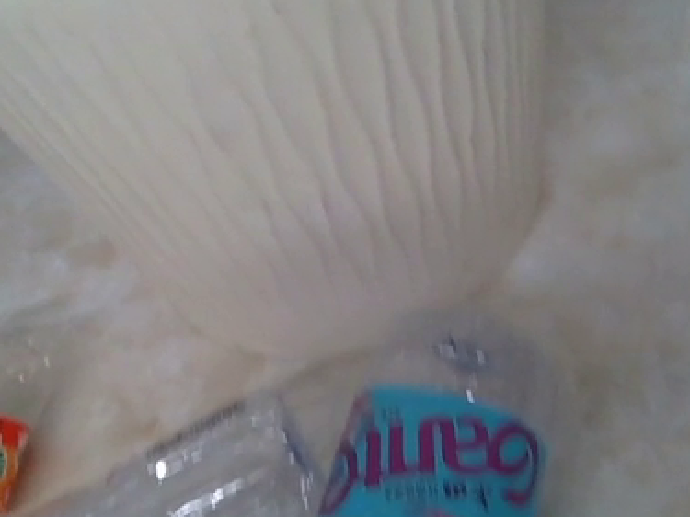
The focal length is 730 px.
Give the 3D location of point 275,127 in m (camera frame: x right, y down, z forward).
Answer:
(-0.021, -0.039, 0.222)

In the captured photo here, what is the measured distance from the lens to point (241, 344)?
344 millimetres

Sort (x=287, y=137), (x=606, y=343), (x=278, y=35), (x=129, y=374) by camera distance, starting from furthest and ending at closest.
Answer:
(x=129, y=374)
(x=606, y=343)
(x=287, y=137)
(x=278, y=35)

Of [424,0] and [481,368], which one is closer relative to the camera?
[424,0]

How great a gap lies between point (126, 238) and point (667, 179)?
255 millimetres

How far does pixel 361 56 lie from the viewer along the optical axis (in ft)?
0.701

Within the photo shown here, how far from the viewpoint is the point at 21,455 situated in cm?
35.1

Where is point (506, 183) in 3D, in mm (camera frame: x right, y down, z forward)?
(68, -31, 303)

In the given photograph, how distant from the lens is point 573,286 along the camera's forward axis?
1.077ft

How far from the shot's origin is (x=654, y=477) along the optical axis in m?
0.266

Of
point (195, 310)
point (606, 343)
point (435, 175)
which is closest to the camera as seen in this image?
point (435, 175)

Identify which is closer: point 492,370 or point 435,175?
point 492,370

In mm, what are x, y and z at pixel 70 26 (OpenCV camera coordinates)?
(-70, -59, 188)

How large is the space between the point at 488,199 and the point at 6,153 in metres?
0.377

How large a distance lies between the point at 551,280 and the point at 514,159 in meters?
0.067

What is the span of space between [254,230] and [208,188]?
2.6 cm

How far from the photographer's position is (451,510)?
21.1 cm

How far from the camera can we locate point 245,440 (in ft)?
0.877

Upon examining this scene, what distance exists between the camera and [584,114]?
39.5cm

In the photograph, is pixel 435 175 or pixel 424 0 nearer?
pixel 424 0

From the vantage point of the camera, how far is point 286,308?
0.992ft

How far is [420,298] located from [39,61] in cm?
17.9

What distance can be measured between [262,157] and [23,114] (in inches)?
2.95
